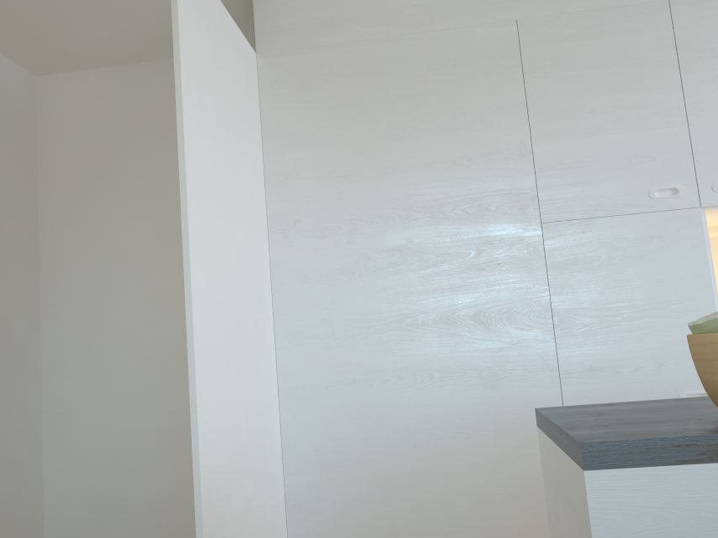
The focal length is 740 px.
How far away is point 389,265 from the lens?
298 centimetres

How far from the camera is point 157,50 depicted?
3.72 m

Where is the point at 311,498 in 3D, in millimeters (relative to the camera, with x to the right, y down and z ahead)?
(-185, 892, 2922)

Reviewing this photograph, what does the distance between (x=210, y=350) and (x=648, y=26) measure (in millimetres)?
2145

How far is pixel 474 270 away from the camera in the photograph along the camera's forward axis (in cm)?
293

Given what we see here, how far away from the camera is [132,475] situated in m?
3.64

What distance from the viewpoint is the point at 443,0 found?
10.0 feet

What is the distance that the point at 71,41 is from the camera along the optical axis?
11.6ft

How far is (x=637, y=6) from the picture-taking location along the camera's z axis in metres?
2.96

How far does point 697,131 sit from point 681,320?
736 millimetres

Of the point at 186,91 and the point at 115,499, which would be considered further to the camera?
the point at 115,499

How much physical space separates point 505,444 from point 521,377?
0.26 metres

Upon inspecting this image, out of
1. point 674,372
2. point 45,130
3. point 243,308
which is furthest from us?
point 45,130

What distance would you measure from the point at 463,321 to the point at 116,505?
198 centimetres

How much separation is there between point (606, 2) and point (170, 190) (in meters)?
2.22

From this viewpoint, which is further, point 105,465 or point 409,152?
point 105,465

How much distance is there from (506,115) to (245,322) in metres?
1.34

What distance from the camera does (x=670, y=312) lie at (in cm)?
283

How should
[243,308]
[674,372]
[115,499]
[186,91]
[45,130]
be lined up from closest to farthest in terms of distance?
1. [186,91]
2. [243,308]
3. [674,372]
4. [115,499]
5. [45,130]

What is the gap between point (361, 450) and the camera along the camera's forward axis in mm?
2918

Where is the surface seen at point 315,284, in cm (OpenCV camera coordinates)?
(-18, 6, 301)

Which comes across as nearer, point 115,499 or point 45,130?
point 115,499

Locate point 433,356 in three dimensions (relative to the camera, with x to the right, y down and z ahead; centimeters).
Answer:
(29, 34, 292)
